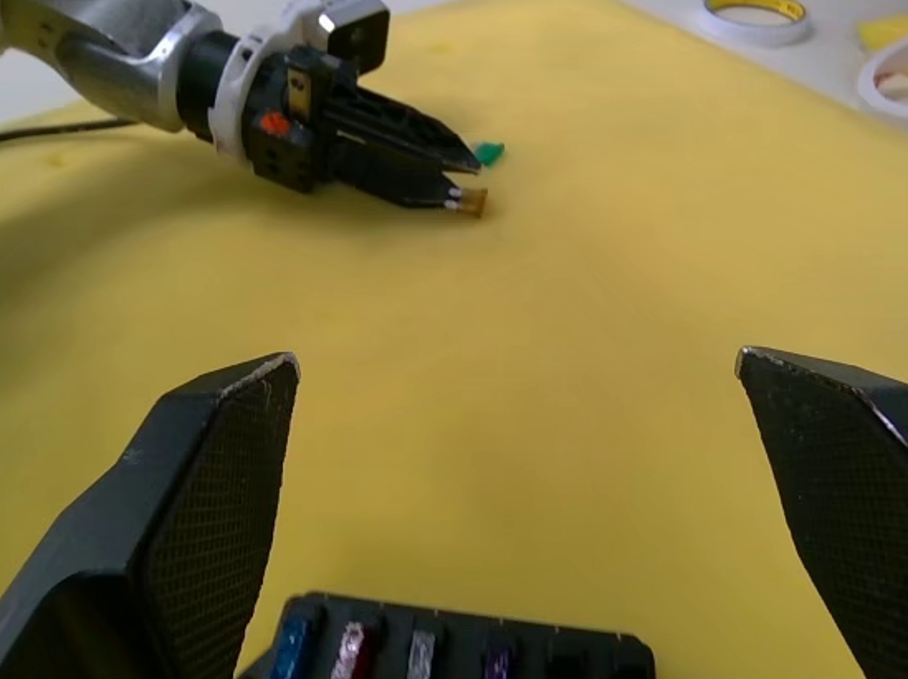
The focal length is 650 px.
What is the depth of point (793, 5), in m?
0.547
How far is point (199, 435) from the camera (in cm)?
6.9
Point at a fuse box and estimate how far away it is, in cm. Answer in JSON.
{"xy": [447, 656], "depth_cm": 15.8}
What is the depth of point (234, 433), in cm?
7.6
